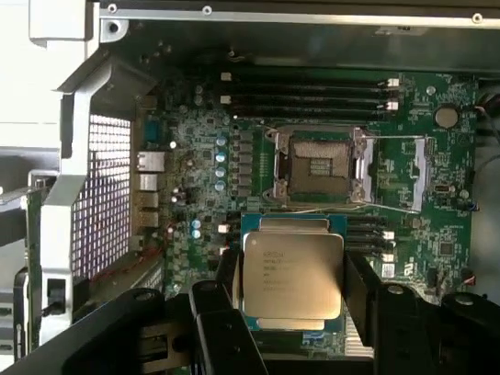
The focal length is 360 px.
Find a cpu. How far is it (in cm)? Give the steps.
Pixel: (292, 275)
Endpoints: (287, 329), (291, 214)
Size in the image = sqrt((291 - 287)^2 + (329 - 214)^2) = 115 px
True size ≈ 4.3 cm
Distance = focal length * true size / size in the image = 360 * 4.3 / 115 = 13.5 cm
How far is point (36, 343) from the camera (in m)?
0.30
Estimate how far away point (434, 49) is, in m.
0.26
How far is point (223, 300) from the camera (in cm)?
9.6
